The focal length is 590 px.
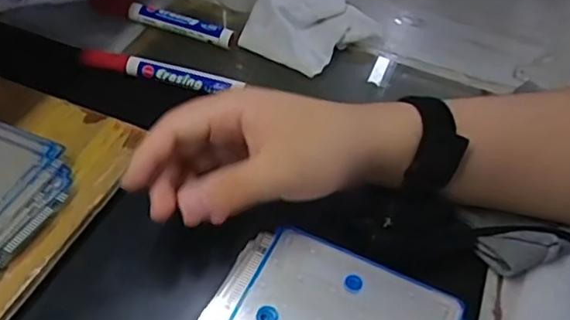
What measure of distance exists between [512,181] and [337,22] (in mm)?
232

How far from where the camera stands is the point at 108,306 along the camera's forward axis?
1.148ft

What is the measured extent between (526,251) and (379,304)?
0.12 meters

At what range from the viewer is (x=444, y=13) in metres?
0.58

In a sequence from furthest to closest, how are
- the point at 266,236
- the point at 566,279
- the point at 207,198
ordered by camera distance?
the point at 566,279 → the point at 266,236 → the point at 207,198

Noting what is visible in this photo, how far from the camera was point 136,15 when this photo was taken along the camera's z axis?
1.723 feet

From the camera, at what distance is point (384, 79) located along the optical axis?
51.9 cm

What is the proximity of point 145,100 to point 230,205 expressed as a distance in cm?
24.8

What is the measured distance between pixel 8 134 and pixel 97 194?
7.6cm

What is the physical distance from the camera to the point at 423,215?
0.36 metres

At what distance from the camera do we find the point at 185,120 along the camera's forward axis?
1.057 feet

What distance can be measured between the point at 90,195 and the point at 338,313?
0.18m

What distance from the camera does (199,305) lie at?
0.35 meters

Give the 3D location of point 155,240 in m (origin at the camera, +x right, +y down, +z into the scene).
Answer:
(-0.083, 0.051, 0.371)

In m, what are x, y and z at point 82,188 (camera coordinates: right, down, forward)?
(-0.135, 0.019, 0.387)

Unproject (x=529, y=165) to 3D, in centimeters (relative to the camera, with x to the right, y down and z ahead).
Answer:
(15.0, 0.3, 37.0)

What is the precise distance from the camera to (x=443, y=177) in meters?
0.36

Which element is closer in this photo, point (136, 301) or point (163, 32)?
point (136, 301)

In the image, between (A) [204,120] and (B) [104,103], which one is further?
(B) [104,103]

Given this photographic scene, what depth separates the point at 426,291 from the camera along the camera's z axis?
325 millimetres

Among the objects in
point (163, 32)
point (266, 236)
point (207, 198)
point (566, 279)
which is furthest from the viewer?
point (163, 32)

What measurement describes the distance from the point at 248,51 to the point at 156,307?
9.91 inches

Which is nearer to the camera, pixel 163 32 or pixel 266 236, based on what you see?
pixel 266 236
